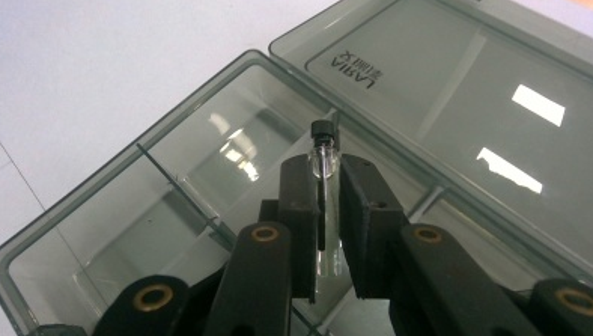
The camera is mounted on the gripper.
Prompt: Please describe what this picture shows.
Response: A dark gripper holds a small clear vial with a black cap above an open, transparent compartmented box resting on a white surface.

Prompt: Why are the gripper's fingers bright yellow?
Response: The gripper's fingers are not bright yellow; they are black or dark grey.

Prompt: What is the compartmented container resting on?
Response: The compartmented container is resting on a white surface.

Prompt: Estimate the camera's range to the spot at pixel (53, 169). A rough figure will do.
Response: 17 cm

